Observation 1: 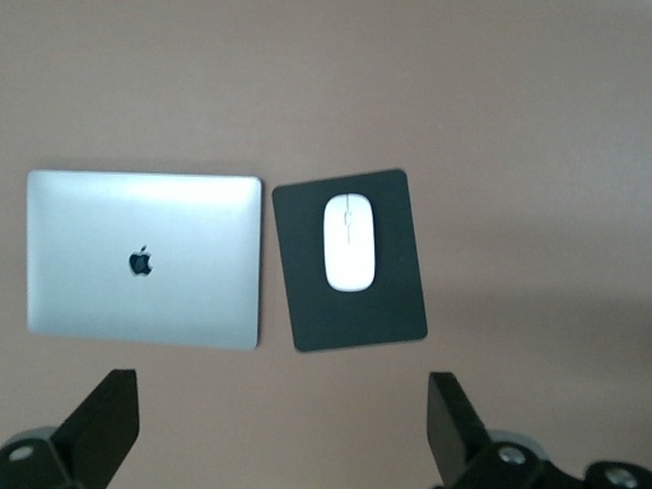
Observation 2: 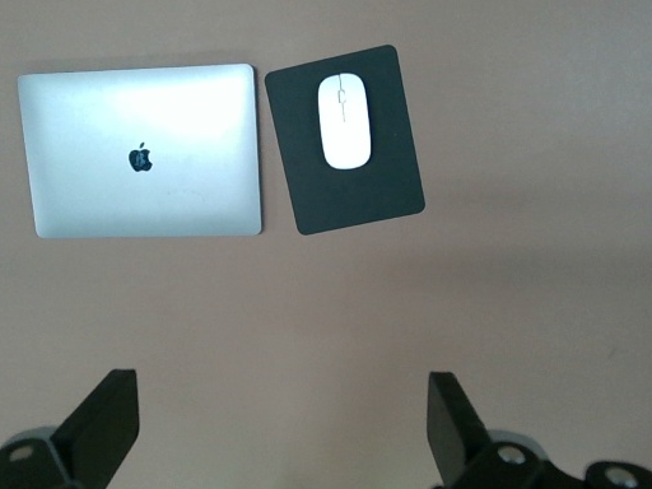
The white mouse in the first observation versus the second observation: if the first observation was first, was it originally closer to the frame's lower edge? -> yes
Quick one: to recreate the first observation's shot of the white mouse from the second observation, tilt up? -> yes
